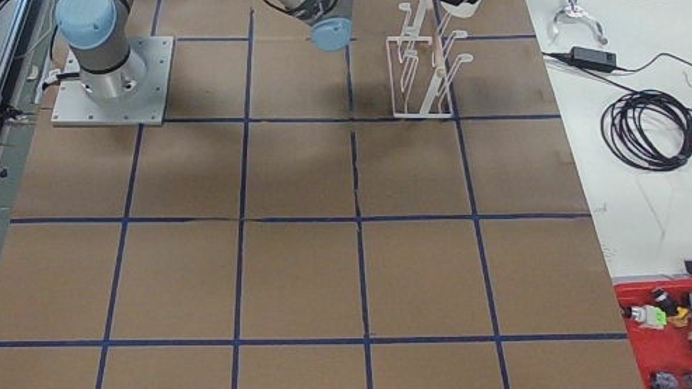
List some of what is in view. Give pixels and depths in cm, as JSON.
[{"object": "black power adapter", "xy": [601, 59], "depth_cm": 133.2}, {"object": "green handled reach grabber", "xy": [571, 9], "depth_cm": 141.7}, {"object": "red parts tray", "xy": [688, 333], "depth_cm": 100.0}, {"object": "coiled black cable", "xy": [625, 139], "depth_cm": 122.7}]
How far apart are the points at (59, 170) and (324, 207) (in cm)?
57.7
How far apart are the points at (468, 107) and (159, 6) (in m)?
0.817
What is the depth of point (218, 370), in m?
0.921
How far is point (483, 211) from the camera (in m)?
1.066
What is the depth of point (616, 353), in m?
0.927
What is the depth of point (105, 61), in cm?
109.8
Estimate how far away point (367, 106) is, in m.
1.194
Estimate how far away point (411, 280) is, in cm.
99.9
